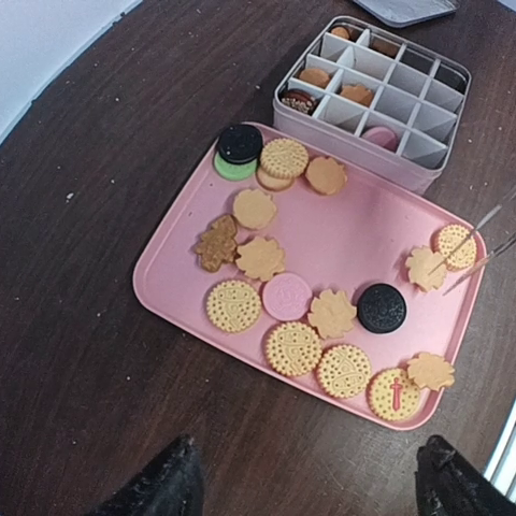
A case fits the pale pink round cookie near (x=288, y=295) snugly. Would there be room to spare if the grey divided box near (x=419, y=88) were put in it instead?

no

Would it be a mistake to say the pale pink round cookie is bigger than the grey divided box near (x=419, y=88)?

yes

